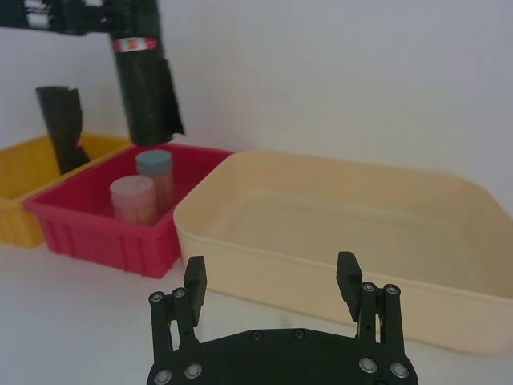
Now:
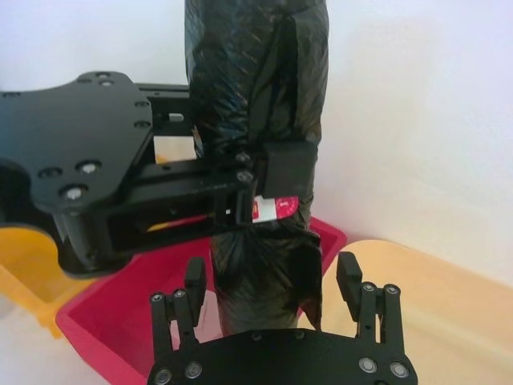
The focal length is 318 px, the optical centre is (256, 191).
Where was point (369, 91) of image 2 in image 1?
[228, 47]
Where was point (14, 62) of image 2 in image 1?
out of view
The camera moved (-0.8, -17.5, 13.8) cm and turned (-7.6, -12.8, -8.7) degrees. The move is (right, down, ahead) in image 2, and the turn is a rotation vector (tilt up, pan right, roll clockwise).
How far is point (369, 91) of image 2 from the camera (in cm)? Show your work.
Same point in image 1: (228, 47)
Lens distortion: small
Without the rotation = (228, 47) rotated by (7.6, 12.8, 8.7) degrees = (327, -7)
Shift in y = -7 - 91 = -98 px
Pixels from centre = -7 - 191 = -198 px
Depth = (focal length · move down - pixels from centre · move ahead) / shift = (318 · (-17.5) - (-198) · 13.8) / (-98) = (-5565 - (-2732.4)) / (-98) = -2832.6 / (-98) = 28.9 cm
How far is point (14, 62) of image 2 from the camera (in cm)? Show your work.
Same point in image 1: out of view, so can't triangulate
Estimated depth ≈ 58.2 cm
